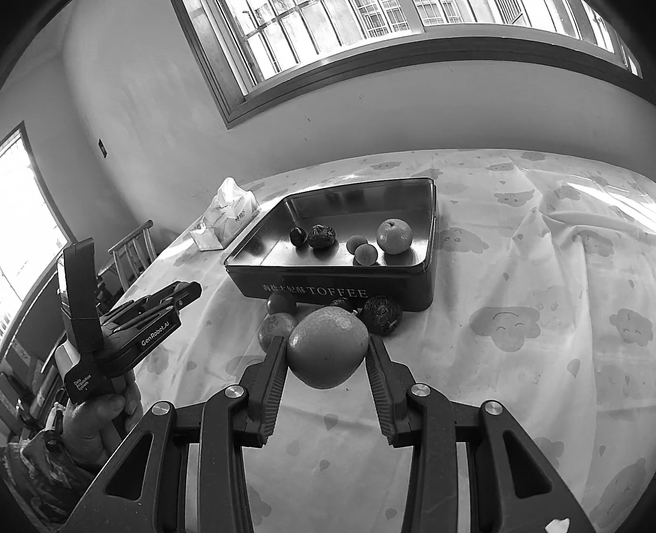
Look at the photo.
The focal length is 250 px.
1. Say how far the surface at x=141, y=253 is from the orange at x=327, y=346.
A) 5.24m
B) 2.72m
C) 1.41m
C
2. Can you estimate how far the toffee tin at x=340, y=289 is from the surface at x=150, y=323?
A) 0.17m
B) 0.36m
A
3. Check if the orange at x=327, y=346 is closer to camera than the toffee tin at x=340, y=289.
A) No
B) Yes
B
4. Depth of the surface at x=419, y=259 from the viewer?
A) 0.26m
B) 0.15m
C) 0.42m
A
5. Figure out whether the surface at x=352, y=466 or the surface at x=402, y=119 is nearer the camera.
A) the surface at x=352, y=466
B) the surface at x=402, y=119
A
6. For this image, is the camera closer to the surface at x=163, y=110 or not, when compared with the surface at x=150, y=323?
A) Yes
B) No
B
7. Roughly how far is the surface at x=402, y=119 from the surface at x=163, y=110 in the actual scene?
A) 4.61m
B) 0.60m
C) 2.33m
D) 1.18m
D
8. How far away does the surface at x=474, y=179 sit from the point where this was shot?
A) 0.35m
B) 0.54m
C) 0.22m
A
